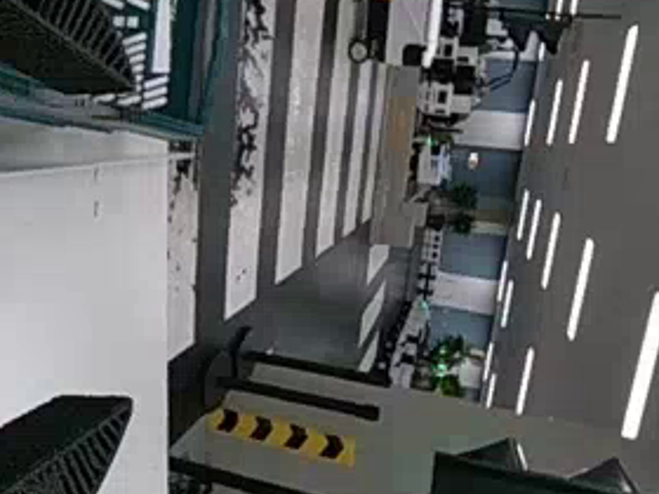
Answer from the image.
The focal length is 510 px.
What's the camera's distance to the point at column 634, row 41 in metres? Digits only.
5.5
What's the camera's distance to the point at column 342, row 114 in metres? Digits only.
4.5
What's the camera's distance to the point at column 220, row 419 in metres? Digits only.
2.7
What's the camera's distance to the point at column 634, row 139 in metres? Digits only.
5.0
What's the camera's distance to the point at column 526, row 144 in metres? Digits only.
14.0
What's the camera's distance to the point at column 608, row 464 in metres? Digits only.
1.8
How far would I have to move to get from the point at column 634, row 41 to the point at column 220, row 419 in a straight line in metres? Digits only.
5.7
